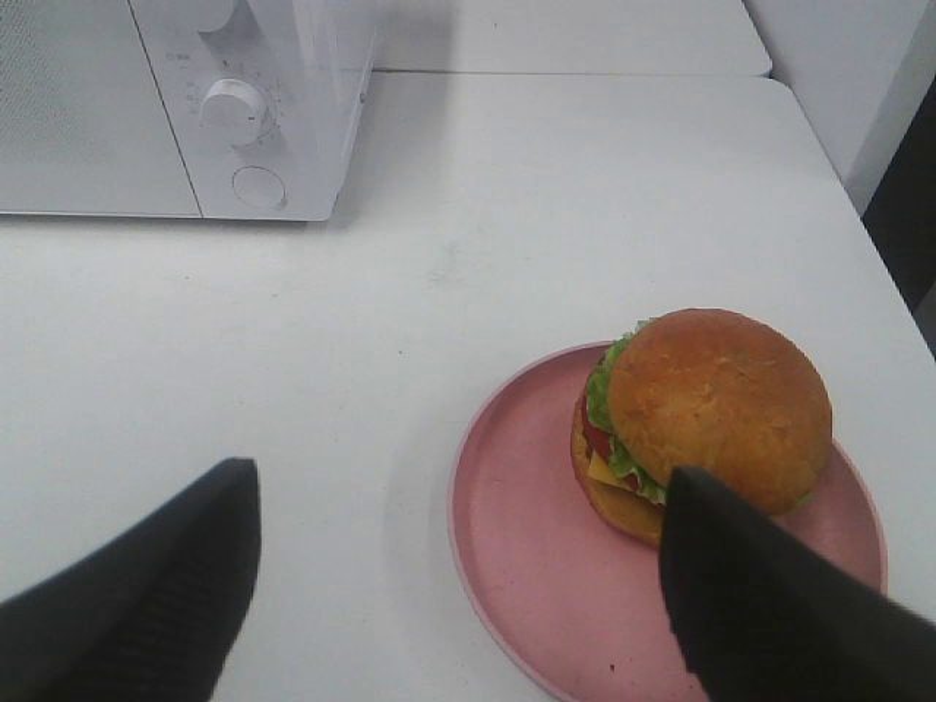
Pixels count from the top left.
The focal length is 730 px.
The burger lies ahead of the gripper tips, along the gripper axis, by 171 mm.
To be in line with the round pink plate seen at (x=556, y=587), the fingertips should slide 46 mm to the right.
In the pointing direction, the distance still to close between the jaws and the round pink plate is 184 mm.
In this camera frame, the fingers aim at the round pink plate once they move down.
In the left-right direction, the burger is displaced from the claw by 104 mm to the right.
